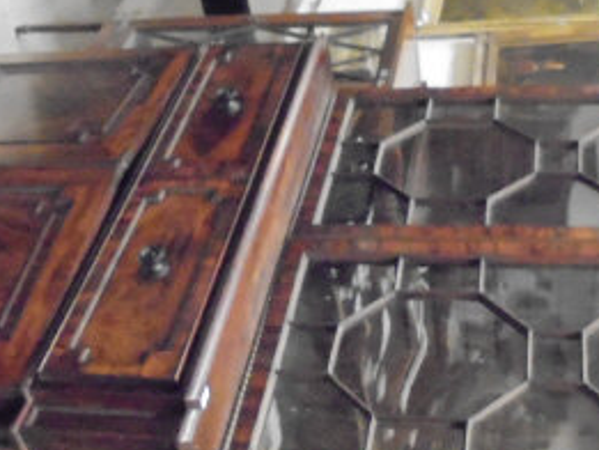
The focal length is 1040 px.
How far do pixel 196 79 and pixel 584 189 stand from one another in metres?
0.64

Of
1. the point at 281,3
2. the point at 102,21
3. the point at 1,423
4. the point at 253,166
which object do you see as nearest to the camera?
the point at 1,423

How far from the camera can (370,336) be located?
4.76 ft

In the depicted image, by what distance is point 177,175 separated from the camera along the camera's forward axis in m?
1.51

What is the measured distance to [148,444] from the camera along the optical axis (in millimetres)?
1216

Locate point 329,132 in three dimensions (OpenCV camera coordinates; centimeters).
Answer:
(5, -16, 178)

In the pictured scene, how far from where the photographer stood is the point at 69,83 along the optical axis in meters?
1.77

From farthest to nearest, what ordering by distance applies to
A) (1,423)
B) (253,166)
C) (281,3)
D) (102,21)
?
(281,3)
(102,21)
(253,166)
(1,423)

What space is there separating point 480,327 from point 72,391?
1.83 ft

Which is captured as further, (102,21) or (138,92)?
(102,21)

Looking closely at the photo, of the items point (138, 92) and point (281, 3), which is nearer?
point (138, 92)

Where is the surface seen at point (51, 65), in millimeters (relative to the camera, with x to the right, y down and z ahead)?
(-427, -274, 1837)

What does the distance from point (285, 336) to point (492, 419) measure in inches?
12.3

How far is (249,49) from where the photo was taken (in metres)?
1.76

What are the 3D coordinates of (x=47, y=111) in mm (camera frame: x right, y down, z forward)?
(-403, -181, 1699)

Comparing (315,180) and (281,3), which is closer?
(315,180)

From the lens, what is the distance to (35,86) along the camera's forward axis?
1.79m

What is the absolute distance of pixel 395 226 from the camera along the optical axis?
1.59 meters

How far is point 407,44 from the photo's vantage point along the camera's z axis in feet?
7.29

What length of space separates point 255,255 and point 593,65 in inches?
56.5

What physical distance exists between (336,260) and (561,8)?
1.54 metres

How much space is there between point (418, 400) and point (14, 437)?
51 centimetres

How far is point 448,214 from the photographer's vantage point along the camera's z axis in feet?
5.28
